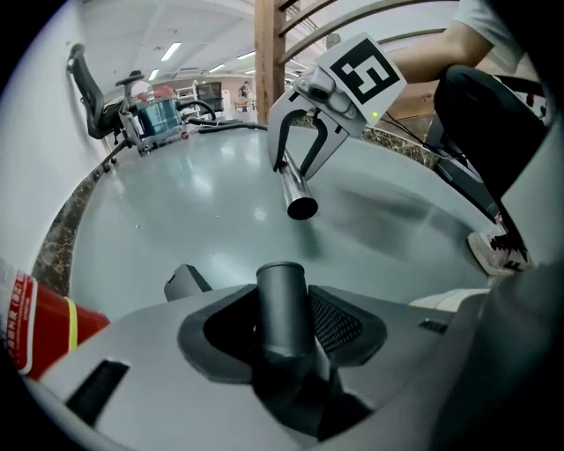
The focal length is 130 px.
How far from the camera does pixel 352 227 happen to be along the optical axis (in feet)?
0.682

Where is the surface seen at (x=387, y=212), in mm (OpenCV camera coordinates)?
(224, -22, 237)

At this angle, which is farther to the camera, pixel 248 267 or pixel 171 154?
pixel 171 154

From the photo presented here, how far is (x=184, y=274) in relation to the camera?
0.399 feet

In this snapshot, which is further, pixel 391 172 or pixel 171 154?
pixel 171 154

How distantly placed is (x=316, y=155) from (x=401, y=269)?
0.210 metres

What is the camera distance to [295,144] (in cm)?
52.7

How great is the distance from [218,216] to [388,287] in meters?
0.280

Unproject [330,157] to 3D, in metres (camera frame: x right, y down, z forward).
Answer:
(0.179, -0.238, 0.436)

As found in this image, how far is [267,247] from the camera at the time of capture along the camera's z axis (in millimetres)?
179

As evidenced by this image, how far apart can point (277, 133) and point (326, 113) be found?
0.228ft

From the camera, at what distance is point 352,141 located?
685 millimetres

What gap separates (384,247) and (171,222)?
1.219 feet

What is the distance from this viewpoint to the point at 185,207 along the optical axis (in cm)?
23.4

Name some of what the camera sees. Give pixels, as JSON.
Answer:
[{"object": "cart", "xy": [151, 115]}]

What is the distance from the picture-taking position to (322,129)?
158mm

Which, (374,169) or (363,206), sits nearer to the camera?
(363,206)

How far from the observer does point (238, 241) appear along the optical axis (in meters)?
0.184
